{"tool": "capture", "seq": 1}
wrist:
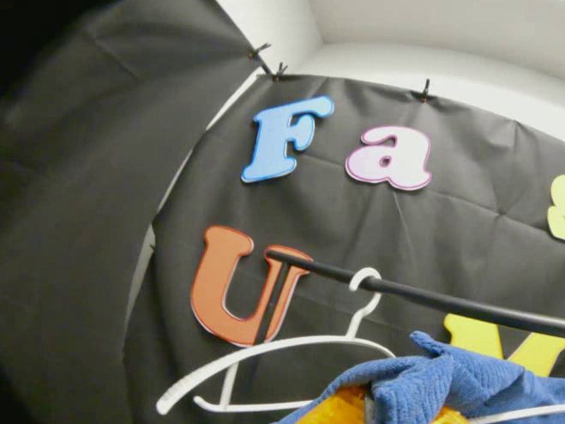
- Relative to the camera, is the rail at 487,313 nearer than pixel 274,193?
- yes
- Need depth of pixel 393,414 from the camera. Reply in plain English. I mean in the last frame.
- Looks like 0.061 m.
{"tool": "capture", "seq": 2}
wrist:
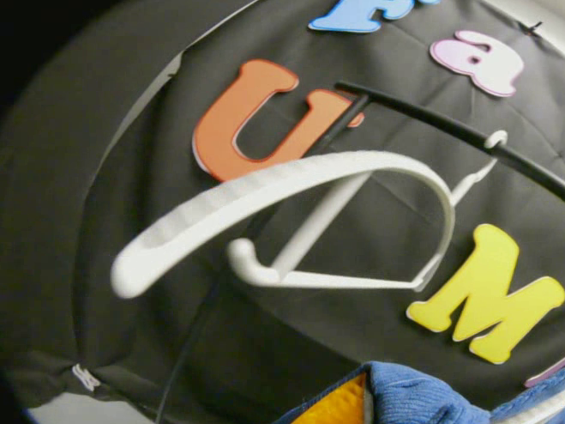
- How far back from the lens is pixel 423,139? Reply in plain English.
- Estimated at 0.470 m.
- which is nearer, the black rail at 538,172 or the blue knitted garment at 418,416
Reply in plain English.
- The closer one is the blue knitted garment.
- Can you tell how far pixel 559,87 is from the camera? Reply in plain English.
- Somewhere near 0.366 m.
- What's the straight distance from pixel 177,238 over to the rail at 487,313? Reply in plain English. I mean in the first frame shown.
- Around 0.746 m, point to point.
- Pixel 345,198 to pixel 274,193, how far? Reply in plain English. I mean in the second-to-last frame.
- They're about 0.184 m apart.
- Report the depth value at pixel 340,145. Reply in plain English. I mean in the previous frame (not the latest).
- Depth: 0.719 m.
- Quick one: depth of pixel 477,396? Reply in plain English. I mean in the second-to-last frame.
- The camera is 0.075 m from pixel 477,396.
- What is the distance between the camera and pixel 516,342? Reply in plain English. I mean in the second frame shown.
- I'd estimate 0.393 m.
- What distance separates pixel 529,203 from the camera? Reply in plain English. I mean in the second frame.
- 0.402 m.
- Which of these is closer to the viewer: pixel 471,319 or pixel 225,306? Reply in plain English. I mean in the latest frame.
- It's pixel 471,319.
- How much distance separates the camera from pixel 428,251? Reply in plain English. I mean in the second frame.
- Pixel 428,251 sits about 0.465 m away.
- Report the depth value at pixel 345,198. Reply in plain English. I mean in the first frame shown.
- Looks like 0.651 m.
